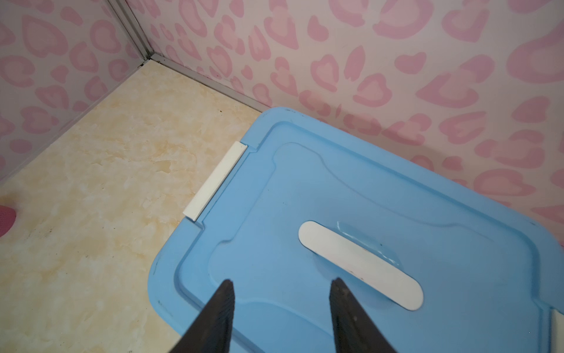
Taking depth into account, the point at (223,96) and the blue lid at (304,199) are 15.8 inches apart.
The 3D distance between the point at (126,321) and the point at (58,295) comes to 5.2 inches.
The estimated depth of the blue lid at (304,199) from the camera is 8.1 inches.
The point at (433,265) lies at a distance from the point at (461,250) of about 1.3 inches.
The actual distance between the point at (376,148) and the point at (325,316) is close to 6.6 inches.
In camera coordinates, the point at (223,96) has a depth of 19.7 inches.
Seen from the camera, the point at (58,295) lies at a depth of 13.0 inches.
